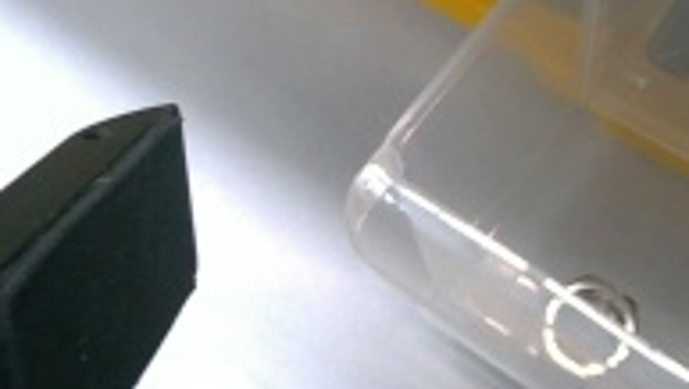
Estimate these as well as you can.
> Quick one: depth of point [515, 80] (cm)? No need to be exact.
About 15 cm.
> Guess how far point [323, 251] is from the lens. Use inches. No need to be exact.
It's roughly 9 in from the lens.
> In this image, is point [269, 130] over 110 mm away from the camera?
Yes.
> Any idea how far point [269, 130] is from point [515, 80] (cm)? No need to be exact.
roughly 11 cm
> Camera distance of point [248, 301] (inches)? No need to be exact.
I'd say 9 in.
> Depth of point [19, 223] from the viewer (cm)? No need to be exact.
About 7 cm from the camera.
